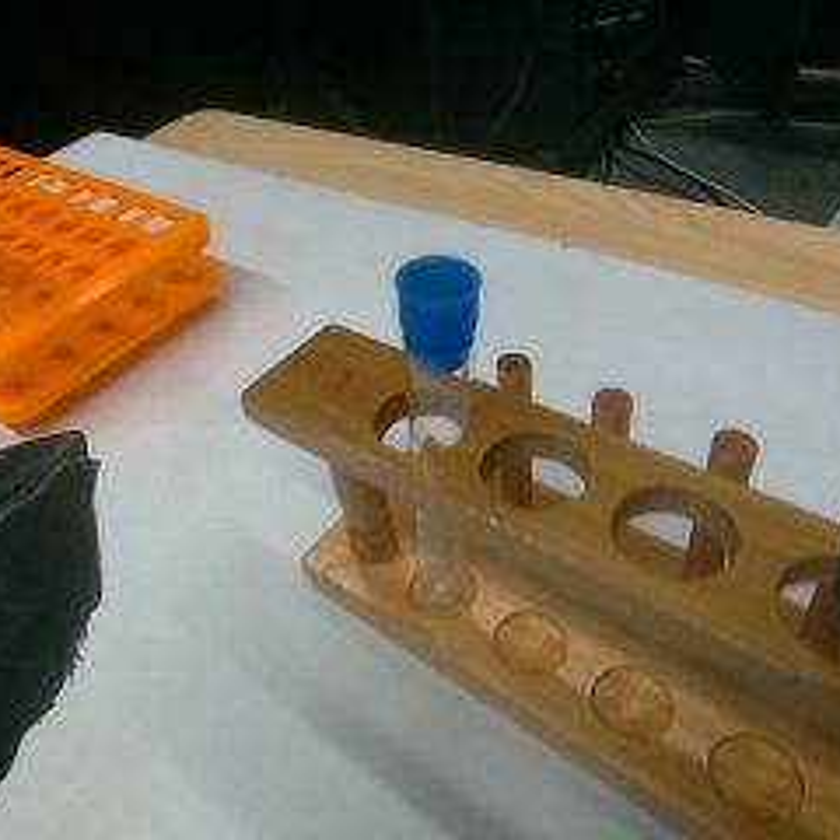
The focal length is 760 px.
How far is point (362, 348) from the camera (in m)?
0.197
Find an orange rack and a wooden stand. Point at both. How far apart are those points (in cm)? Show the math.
Orange rack: pixel (96, 271), depth ≈ 32.8 cm
Wooden stand: pixel (663, 694), depth ≈ 19.0 cm
Difference in the image plane ≈ 23.6 cm
Depth difference = 32.8 − 19.0 = 13.8 cm
Total distance = √(difference in the image plane² + depth difference²) = √(23.6² + 13.8²) = 27.3 cm
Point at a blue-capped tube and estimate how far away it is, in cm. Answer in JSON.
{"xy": [435, 281], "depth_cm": 14.3}
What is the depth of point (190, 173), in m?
0.500
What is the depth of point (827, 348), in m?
0.292
